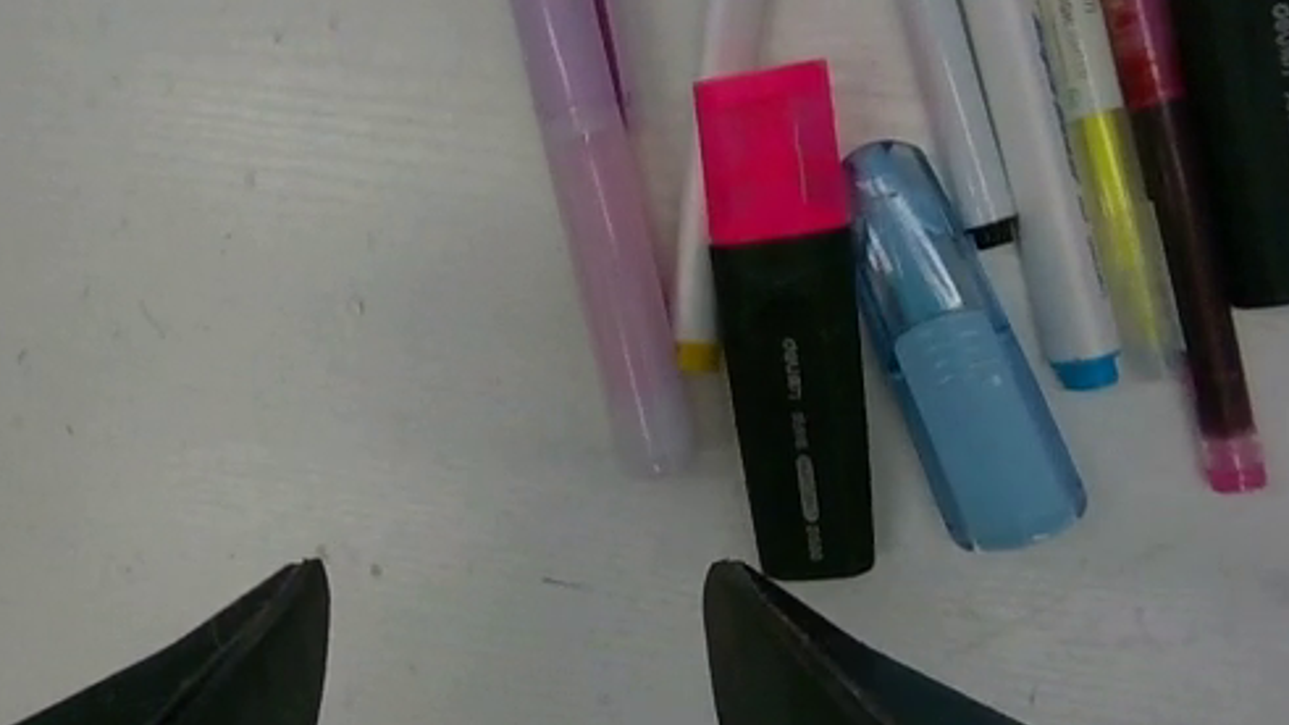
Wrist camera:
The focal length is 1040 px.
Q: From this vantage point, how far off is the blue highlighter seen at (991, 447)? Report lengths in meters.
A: 0.203 m
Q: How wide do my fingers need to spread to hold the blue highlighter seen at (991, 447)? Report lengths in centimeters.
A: 2.4 cm
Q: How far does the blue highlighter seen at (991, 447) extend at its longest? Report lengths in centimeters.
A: 8.5 cm
